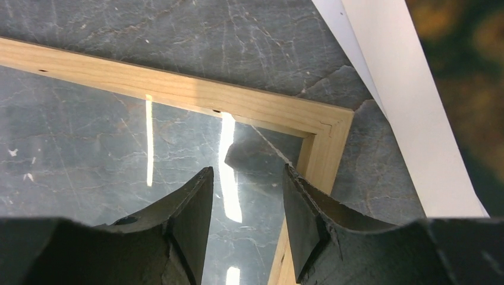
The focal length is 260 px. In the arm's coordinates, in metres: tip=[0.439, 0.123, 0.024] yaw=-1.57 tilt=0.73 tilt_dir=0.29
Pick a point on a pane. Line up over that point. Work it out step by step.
Pane: at (76, 154)
Spot straight below the gripper: (253, 165)
Error right in the image ≈ -0.144 m
Error up in the image ≈ -0.002 m
Image right, in the arm's axes = (cos(yaw), sin(yaw)) = (cos(-1.57), sin(-1.57)) = (0.001, -1.000)
Image up, in the arm's axes = (-sin(yaw), cos(yaw)) = (1.000, 0.001)
Move = error right * image right + error up * image up = -0.144 * (0.001, -1.000) + (-0.002) * (1.000, 0.001) = (-0.002, 0.144) m
Target = tip + move = (0.439, 0.123) + (-0.002, 0.144) = (0.437, 0.267) m
Length of the move = sqrt((-0.002)^2 + 0.144^2) = 0.144 m
Already lined up (within 0.02 m)? 0.144 >= 0.02, so no
